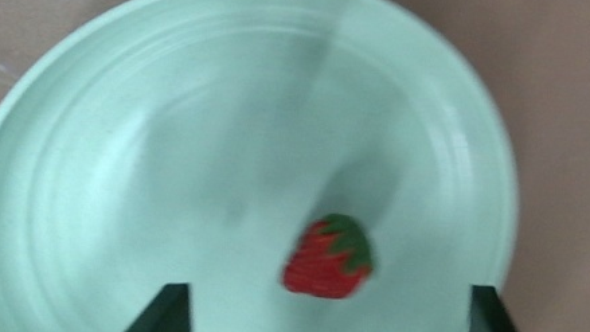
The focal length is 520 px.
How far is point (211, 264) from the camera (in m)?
0.208
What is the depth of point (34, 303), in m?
0.187
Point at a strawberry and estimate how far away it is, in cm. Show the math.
Position in the image: (327, 260)
Endpoints: (313, 296), (355, 219)
Span in the image = √((355 − 313)² + (296 − 219)²) = 88 px
Physical span ≈ 3.4 cm
Distance from the camera = focal length × physical span ÷ span in the image = 520 × 3.4 ÷ 88 = 20.1 cm
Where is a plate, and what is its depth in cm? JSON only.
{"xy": [50, 127], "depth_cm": 17.6}
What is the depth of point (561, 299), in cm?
26.2
